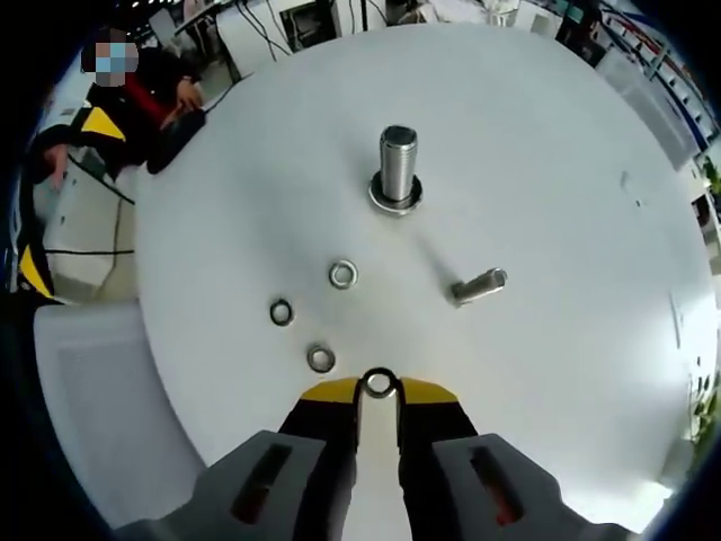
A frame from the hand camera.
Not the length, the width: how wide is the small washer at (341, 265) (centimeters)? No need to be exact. I'd put it at 2cm.
